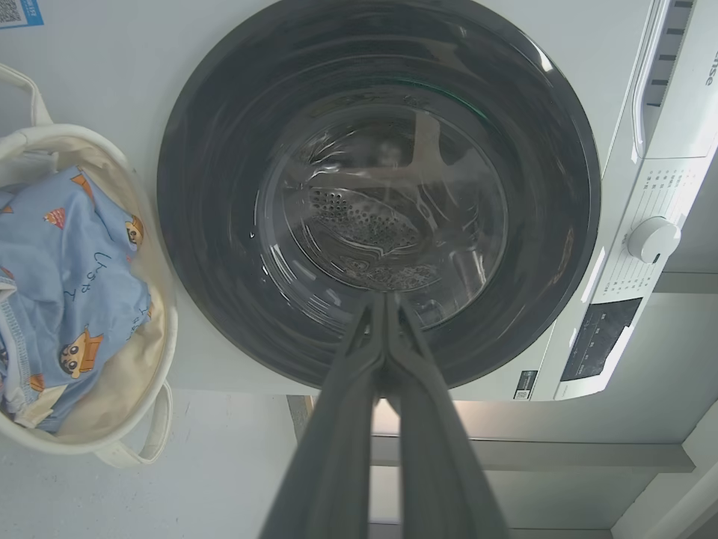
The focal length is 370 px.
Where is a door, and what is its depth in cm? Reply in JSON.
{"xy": [379, 195], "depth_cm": 47.0}
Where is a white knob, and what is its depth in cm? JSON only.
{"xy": [654, 239], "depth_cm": 44.5}
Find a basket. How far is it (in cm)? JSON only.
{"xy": [170, 329], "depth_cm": 47.6}
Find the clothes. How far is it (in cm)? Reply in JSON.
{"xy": [50, 277], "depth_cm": 33.9}
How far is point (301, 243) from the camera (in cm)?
50.0
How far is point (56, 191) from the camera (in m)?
0.335
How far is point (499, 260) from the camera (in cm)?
48.0
